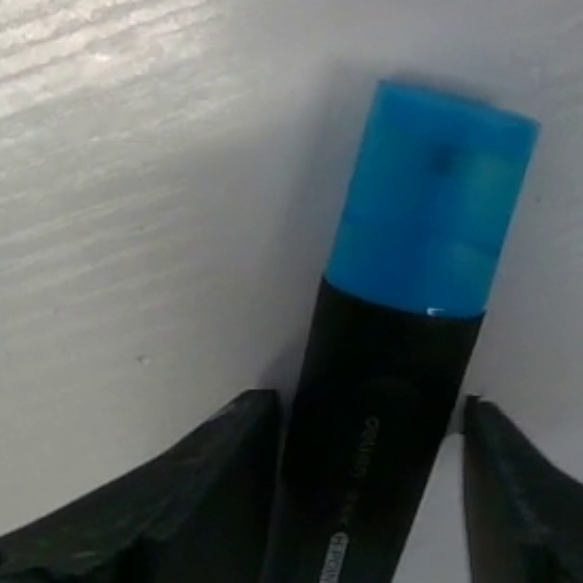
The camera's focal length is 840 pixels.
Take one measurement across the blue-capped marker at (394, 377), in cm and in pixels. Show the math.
Physical size ≈ 2.5 cm
Edges: (307, 352), (456, 396)
Apparent size = √((456 - 307)² + (396 - 352)²) = 155 px
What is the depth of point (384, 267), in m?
0.126
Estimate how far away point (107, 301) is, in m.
0.140
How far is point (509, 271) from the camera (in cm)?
14.6
